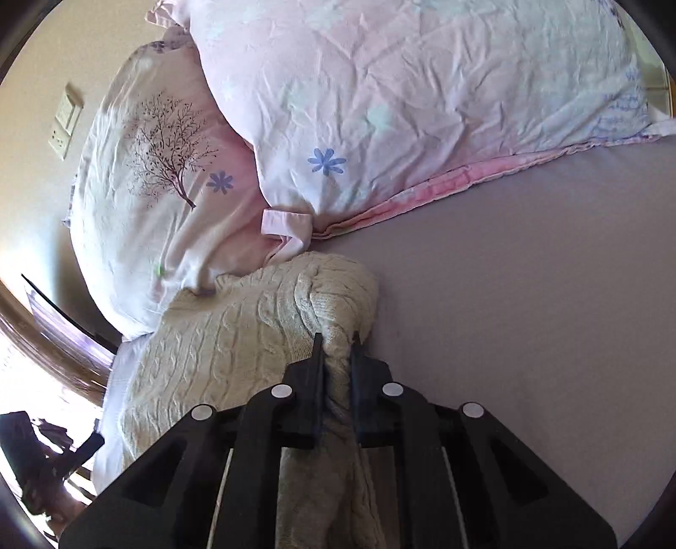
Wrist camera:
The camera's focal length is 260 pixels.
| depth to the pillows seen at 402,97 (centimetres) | 12.5 |
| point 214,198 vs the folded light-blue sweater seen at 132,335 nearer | not found |
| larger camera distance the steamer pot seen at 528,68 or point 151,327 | not in the image |
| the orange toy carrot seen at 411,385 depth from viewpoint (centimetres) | not found |
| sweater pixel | 237,338 |
